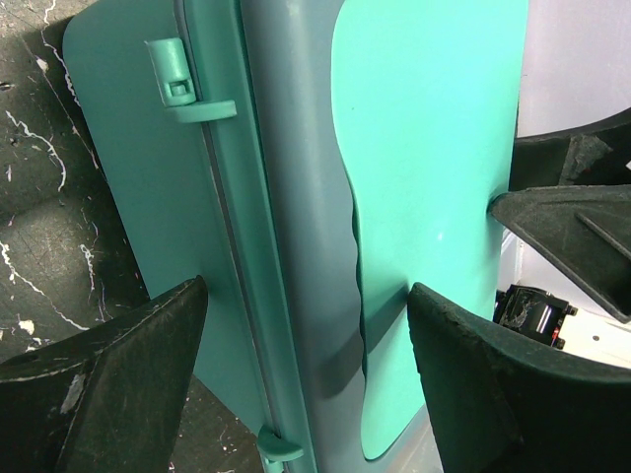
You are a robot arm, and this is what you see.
What's the distance from my viewpoint to the kit near (434, 148)? Reply in plain English.
Answer: The depth is 5.2 inches.
What distance is point (382, 157) from the camera at? Reply in plain English.
Answer: Estimated at 4.4 inches.
How long would a straight line from the hinge clip near (182, 89) to point (107, 299) be? Reply in plain English.
Answer: Just about 6.6 inches.
How far into the scene is the hinge clip near (182, 89), counting from the camera? Reply in plain English.
Answer: I'd estimate 3.7 inches.
Depth to point (72, 64), please. Reply in plain English.
Answer: Depth: 6.5 inches.
What is the depth value of point (581, 362)? Reply in plain English.
Answer: I'd say 2.9 inches.
Can you measure point (458, 174) to the kit near (434, 148)? Reply in plain English.
Answer: I get 1.0 inches.
Checking: how far is point (162, 244) from point (72, 64)? Reply in plain English.
Answer: Just about 3.5 inches.
